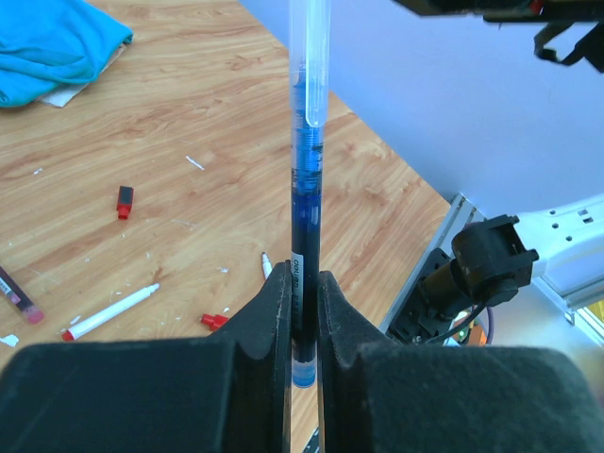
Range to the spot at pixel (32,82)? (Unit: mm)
360 mm
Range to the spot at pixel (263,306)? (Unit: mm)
101 mm
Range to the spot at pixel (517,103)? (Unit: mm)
616 mm
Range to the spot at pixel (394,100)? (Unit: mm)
716 mm
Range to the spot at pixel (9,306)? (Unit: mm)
272 mm
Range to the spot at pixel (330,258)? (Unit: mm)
464 mm
